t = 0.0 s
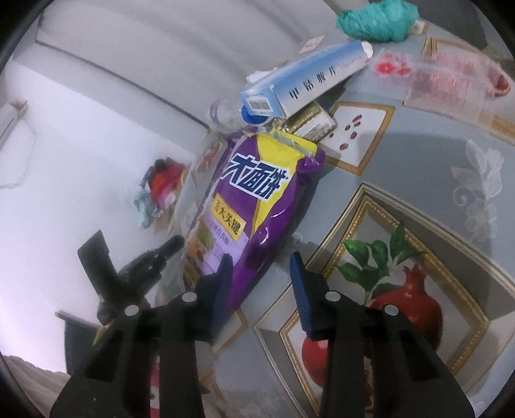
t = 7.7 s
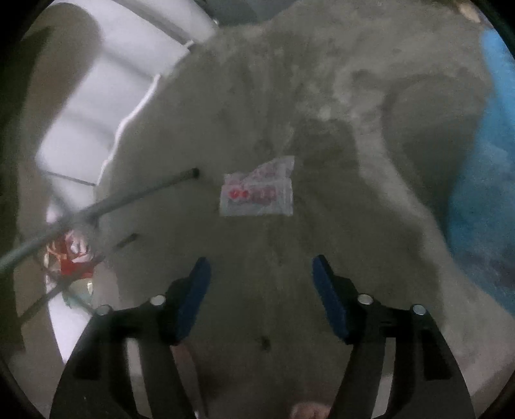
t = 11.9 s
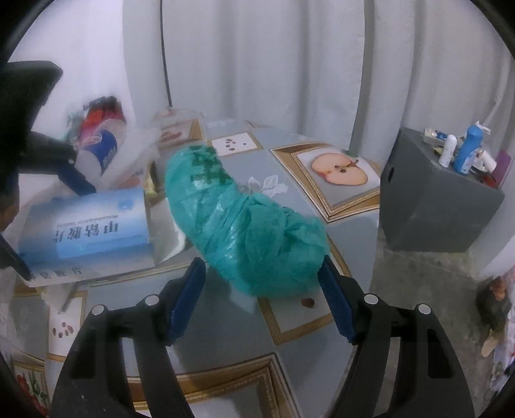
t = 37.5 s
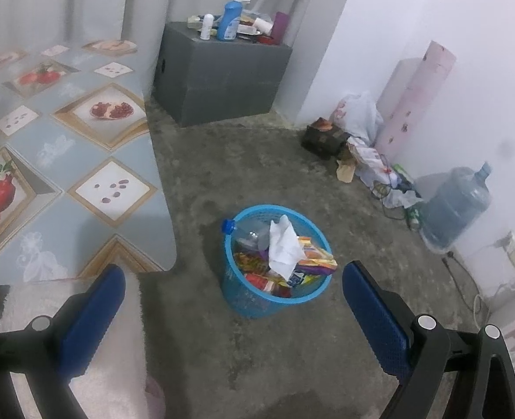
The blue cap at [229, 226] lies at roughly 21.9 in from the camera.
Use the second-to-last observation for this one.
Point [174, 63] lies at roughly 34.7 in from the camera.
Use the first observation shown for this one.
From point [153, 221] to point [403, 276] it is 57.8 in.
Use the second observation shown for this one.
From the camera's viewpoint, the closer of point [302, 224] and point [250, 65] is point [302, 224].
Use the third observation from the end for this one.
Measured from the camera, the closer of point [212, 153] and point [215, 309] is point [215, 309].
